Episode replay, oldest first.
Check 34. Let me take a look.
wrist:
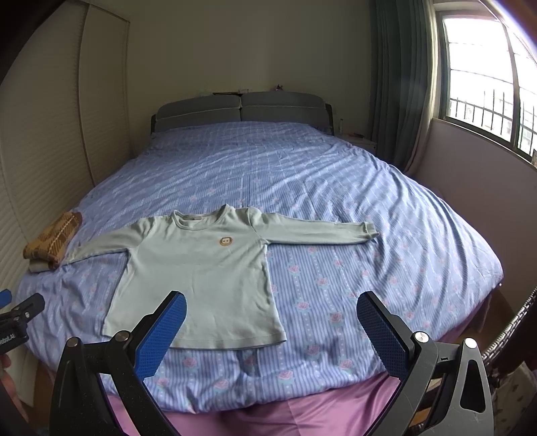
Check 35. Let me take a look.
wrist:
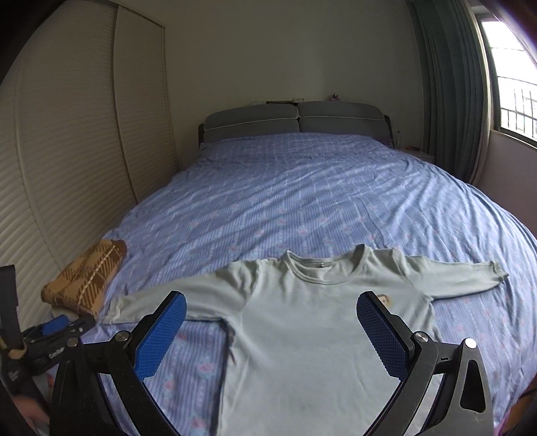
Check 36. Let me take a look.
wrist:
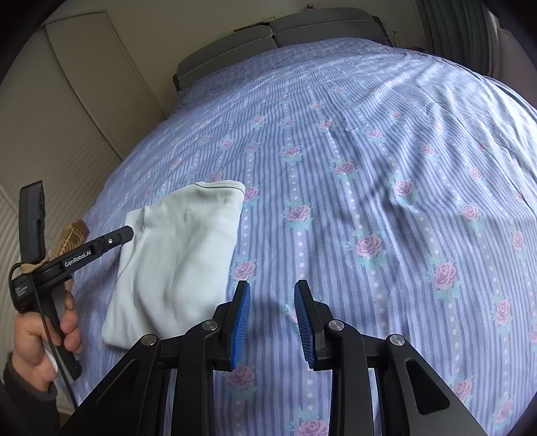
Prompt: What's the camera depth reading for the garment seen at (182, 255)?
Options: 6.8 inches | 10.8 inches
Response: 6.8 inches

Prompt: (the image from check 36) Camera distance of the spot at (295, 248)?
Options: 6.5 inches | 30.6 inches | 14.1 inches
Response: 6.5 inches

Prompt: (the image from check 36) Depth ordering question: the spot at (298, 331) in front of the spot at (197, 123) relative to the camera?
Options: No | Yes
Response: Yes

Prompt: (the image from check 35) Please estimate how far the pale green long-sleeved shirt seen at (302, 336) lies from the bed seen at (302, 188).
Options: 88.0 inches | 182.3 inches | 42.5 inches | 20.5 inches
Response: 20.5 inches

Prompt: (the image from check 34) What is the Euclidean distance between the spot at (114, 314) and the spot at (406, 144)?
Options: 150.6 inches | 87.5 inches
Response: 87.5 inches

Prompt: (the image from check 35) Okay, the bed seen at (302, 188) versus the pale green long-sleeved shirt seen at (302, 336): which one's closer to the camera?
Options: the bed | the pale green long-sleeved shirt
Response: the pale green long-sleeved shirt

